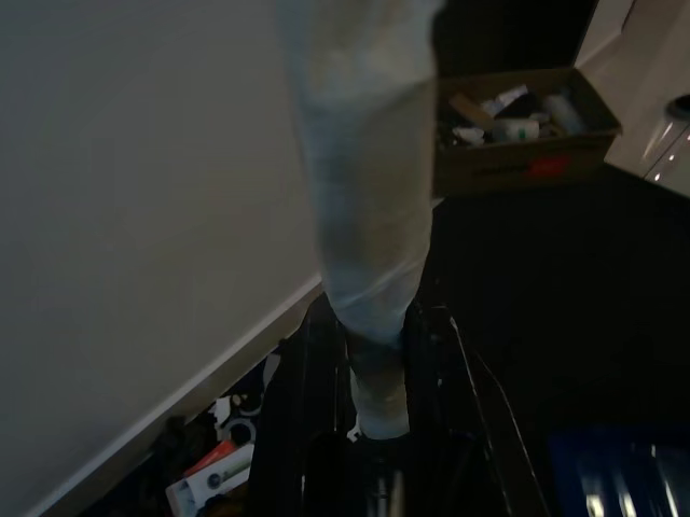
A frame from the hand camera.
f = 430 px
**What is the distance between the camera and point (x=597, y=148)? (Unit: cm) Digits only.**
104.8

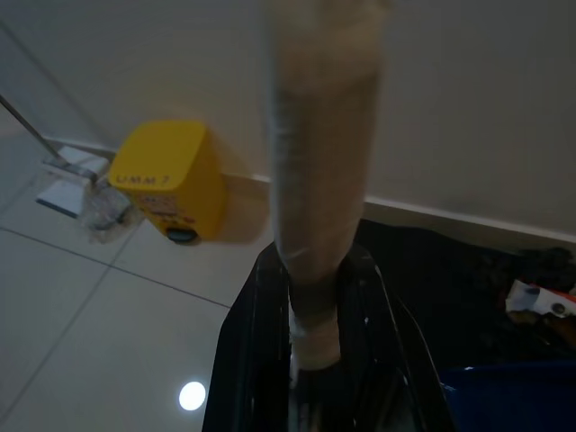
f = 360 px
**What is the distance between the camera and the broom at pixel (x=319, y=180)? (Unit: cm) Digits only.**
6.4

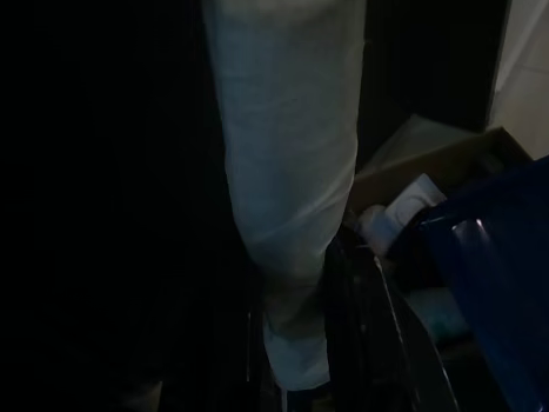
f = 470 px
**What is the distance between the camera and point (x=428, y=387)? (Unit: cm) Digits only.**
6.5

